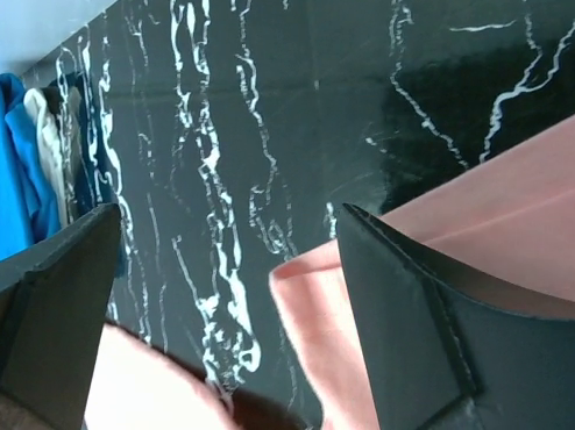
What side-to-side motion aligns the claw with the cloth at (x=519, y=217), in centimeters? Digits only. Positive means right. +7.5
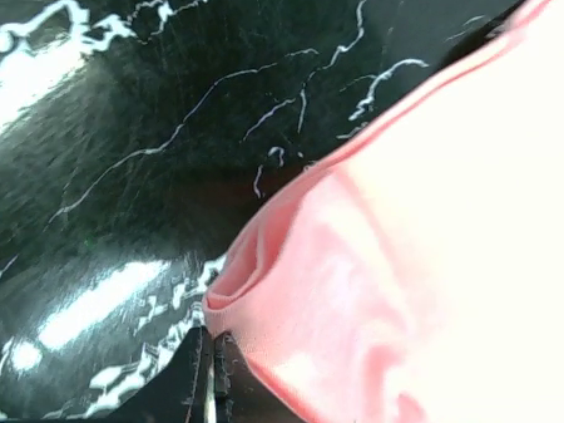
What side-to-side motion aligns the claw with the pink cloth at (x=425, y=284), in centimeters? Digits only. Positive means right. +10.5
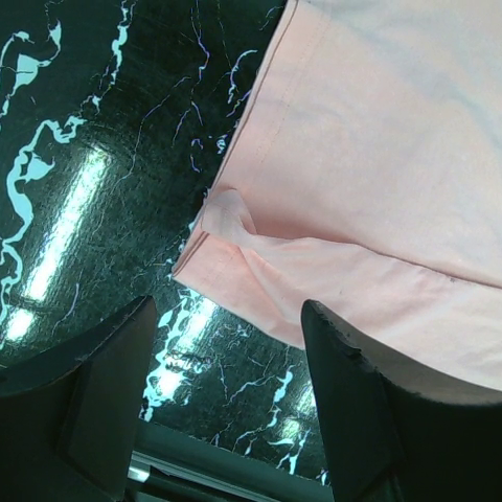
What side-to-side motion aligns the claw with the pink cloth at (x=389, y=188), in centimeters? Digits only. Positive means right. +12.2
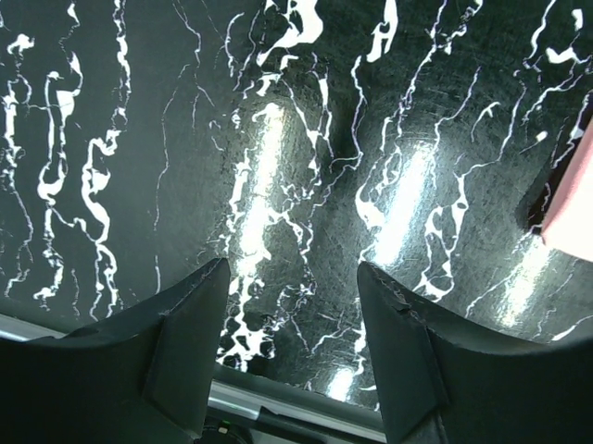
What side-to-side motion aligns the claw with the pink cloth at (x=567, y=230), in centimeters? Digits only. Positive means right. +17.8
